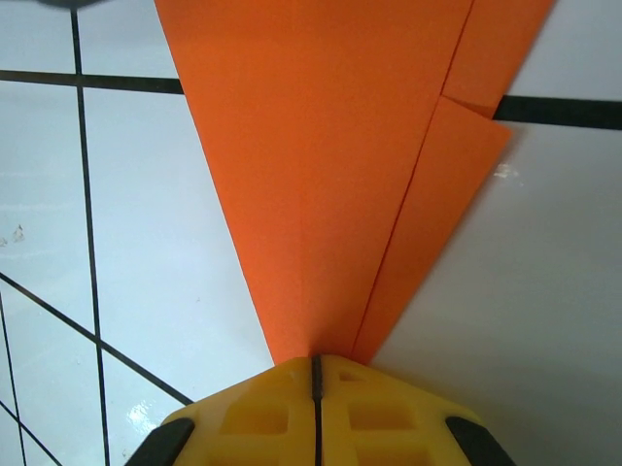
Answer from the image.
* **direct distance point column 263, row 105–the paper at column 330, row 175:** 2 cm
* **camera depth of the paper at column 330, row 175:** 8 cm
* **camera proximity point column 129, row 79 vs point column 263, row 105:** point column 263, row 105
* **depth to point column 121, row 391:** 15 cm
* **camera-to-point column 471, row 332 distance:** 7 cm
* **lens-to-point column 443, row 382 distance:** 8 cm
* **point column 263, row 376 camera range:** 8 cm
* **point column 489, row 321 distance from viewpoint:** 7 cm
